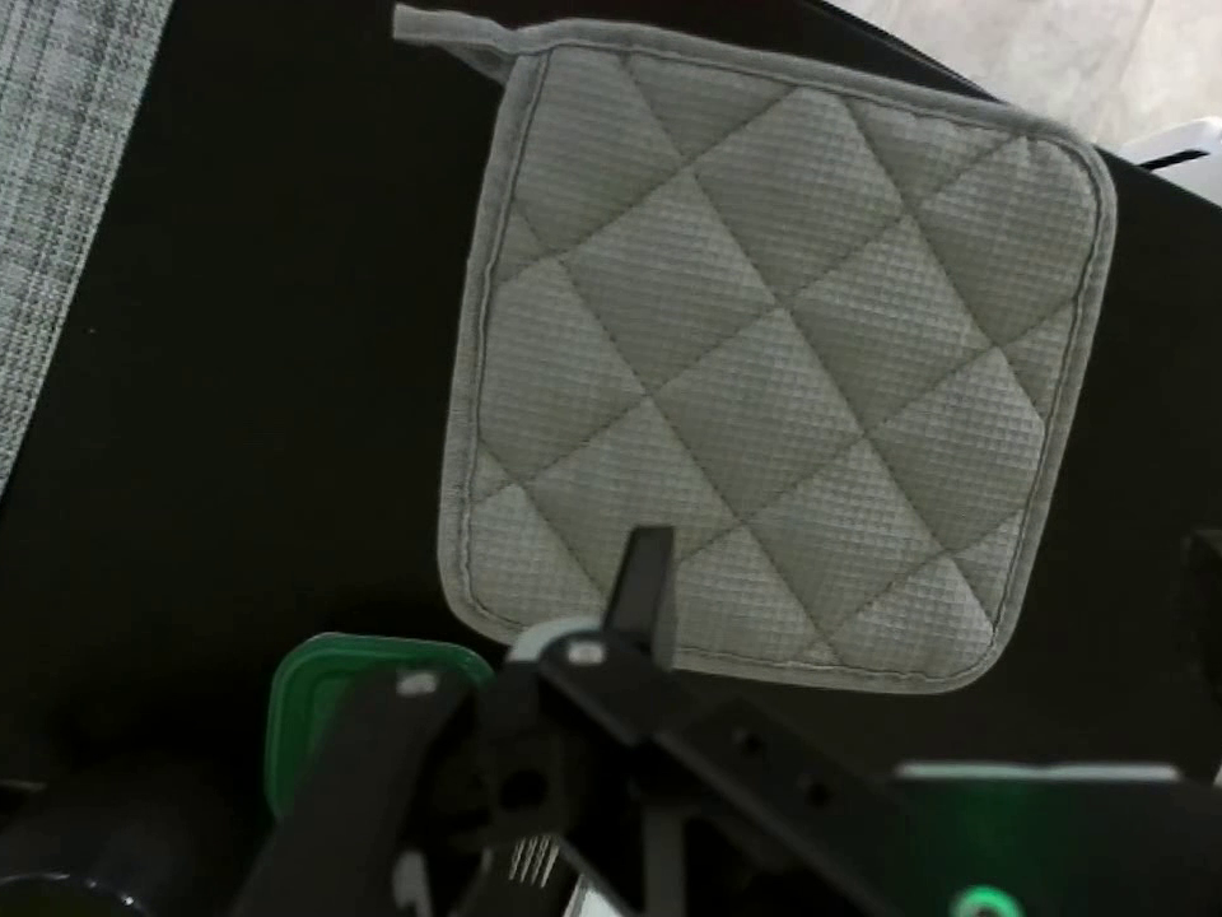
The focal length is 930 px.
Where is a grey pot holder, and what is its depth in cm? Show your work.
Location: (784, 278)
Edge pixels: (462, 316), (1072, 410)
Size in pixels = sqrt((1072 - 462)^2 + (410 - 316)^2) = 617 px
Physical size ≈ 21.0 cm
Distance = focal length * physical size / size in pixels = 930 * 21.0 / 617 = 31.7 cm
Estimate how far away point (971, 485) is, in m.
0.328
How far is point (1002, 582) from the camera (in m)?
0.337
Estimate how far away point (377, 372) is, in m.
0.397
